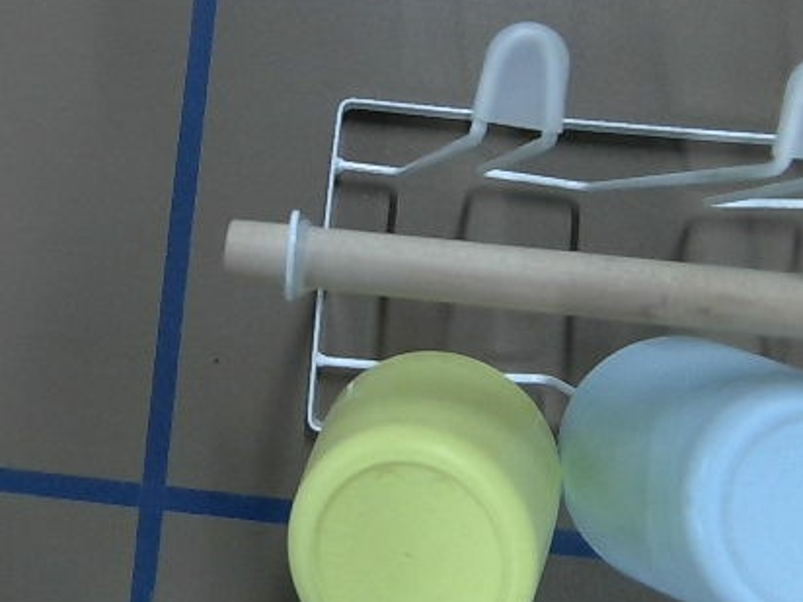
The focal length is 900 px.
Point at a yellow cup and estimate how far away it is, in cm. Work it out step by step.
Pixel: (423, 509)
Edge pixels: (303, 479), (546, 551)
Apparent span = √((546 − 303)² + (551 − 479)²) = 253 px
Real span ≈ 5.8 cm
Depth = focal length × real span ÷ apparent span = 900 × 5.8 ÷ 253 = 20.6 cm
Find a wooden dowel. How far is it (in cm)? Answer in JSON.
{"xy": [671, 295], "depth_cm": 18.6}
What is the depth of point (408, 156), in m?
0.367
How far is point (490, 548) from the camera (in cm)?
19.9
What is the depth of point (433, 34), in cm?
37.1
